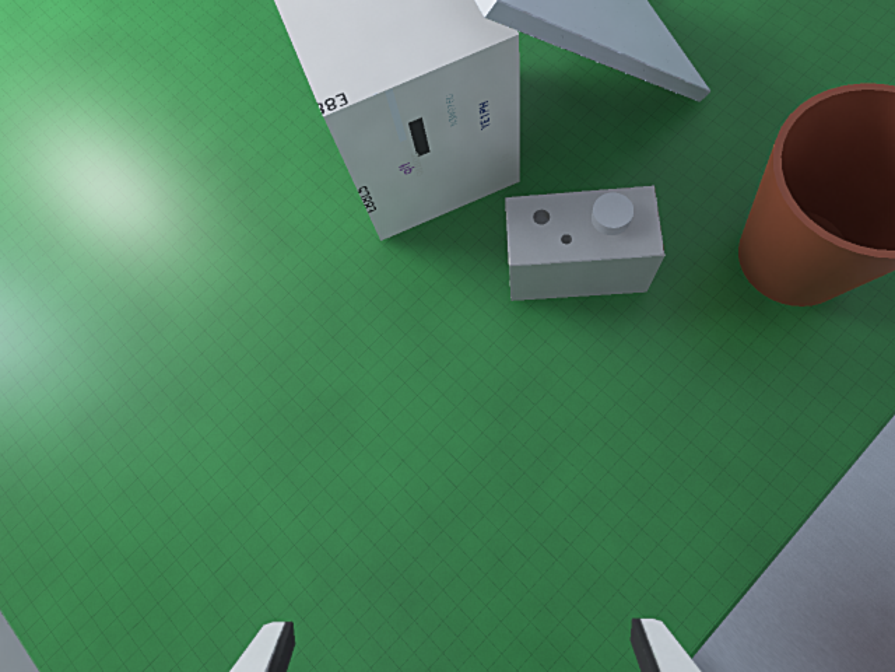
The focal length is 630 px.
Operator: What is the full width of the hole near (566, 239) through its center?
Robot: 0.005m
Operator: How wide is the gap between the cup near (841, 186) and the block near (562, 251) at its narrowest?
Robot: 0.040m
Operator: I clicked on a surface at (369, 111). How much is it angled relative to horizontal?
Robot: 90°
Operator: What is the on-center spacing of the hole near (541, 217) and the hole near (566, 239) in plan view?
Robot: 0.016m
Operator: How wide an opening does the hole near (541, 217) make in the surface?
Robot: 0.008m
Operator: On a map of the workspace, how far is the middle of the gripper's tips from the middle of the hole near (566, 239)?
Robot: 0.150m
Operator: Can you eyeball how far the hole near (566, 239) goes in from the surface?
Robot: 0.006m
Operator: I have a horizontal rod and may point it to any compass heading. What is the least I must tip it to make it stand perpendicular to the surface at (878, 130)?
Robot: 9°
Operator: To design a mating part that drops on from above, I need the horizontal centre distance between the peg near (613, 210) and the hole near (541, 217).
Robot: 0.031m
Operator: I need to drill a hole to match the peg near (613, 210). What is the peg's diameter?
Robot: 0.017m
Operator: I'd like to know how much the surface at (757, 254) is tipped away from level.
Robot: 82°
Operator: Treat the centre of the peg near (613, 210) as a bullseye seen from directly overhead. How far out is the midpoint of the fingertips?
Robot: 0.165m
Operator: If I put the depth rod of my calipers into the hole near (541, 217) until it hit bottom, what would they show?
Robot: 0.006m
